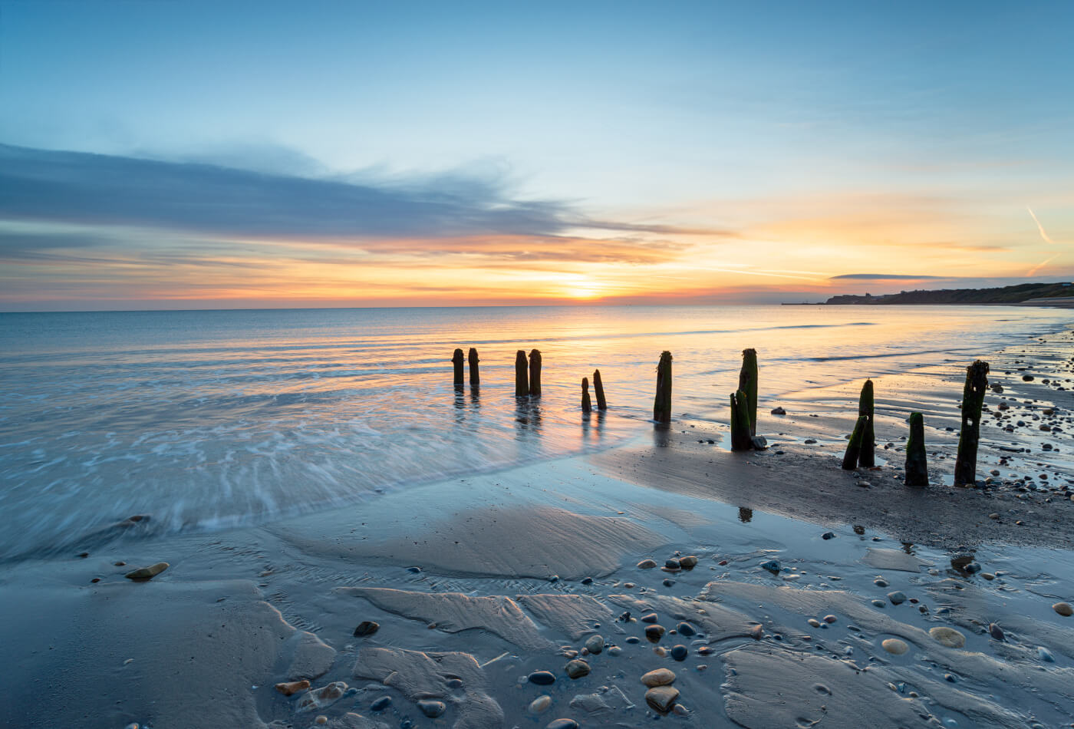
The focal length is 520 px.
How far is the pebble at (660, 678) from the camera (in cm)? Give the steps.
Opposite edges: (640, 680), (675, 675)
Real size ~ 28.6 cm
Size in the image = sqrt((675 - 640)**2 + (680 - 675)**2) = 35 px
Distance = focal length * real size / size in the image = 520 * 28.6 / 35 = 424.9 cm
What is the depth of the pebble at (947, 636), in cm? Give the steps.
Opposite edges: (929, 629), (964, 644)
Real size ~ 33.8 cm
Size in the image = sqrt((964 - 929)**2 + (644 - 629)**2) = 38 px
Distance = focal length * real size / size in the image = 520 * 33.8 / 38 = 462.5 cm
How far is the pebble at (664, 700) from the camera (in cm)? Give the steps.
Opposite edges: (644, 696), (679, 696)
Real size ~ 26.4 cm
Size in the image = 679 - 644 = 35 px
Distance = focal length * real size / size in the image = 520 * 26.4 / 35 = 392.2 cm
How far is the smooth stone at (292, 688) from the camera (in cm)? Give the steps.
Opposite edges: (274, 688), (310, 683)
Real size ~ 29.1 cm
Size in the image = sqrt((310 - 274)**2 + (688 - 683)**2) = 36 px
Distance = focal length * real size / size in the image = 520 * 29.1 / 36 = 420.3 cm
